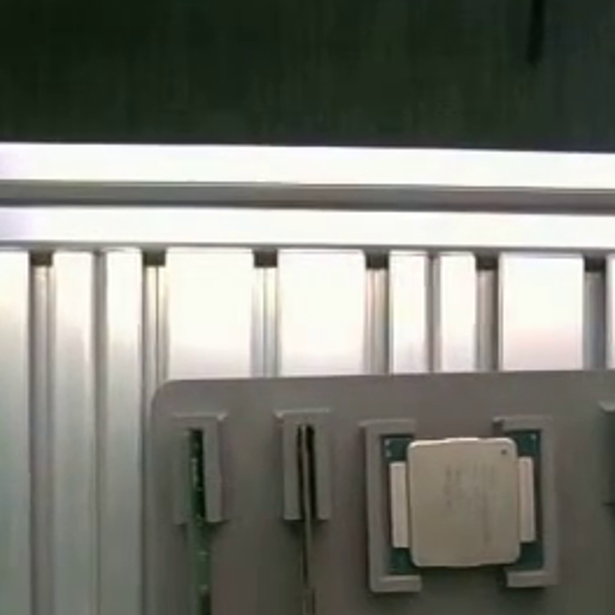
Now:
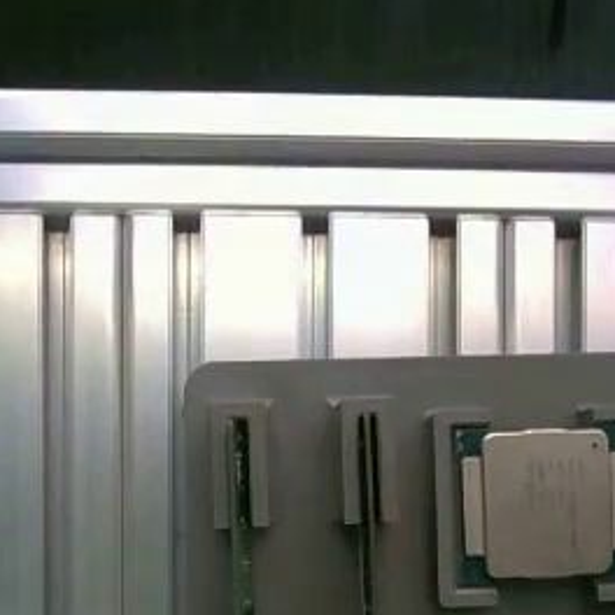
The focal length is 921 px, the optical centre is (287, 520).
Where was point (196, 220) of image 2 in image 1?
[162, 255]
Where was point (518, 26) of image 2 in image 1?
[498, 42]
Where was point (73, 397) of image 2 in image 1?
[55, 410]
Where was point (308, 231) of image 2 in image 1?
[260, 265]
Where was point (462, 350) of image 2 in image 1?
[393, 368]
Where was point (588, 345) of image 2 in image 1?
[504, 364]
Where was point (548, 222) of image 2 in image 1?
[470, 257]
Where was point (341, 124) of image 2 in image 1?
[288, 173]
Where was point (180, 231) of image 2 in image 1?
[149, 265]
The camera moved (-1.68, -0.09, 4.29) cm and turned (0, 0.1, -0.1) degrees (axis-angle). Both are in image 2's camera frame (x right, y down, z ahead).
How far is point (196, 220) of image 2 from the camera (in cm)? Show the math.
In image 1: (162, 255)
Lens distortion: small
With the camera's turn undone = (162, 255) rotated by (0, -0.1, 0.1) degrees = (161, 255)
Shift in x = 161 - 196 = -35 px
Pixels from centre = 161 - 287 = -126 px
Depth = (focal length * move right - pixels from centre * move ahead) / shift = (921 * (-1.68) - (-126) * 4.29) / (-35) = (-1547.28 - (-540.54)) / (-35) = -1006.74 / (-35) = 28.8 cm
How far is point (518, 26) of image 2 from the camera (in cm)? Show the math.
In image 1: (498, 42)
Lens distortion: too large to triangulate
Depth by eye: about 114.0 cm
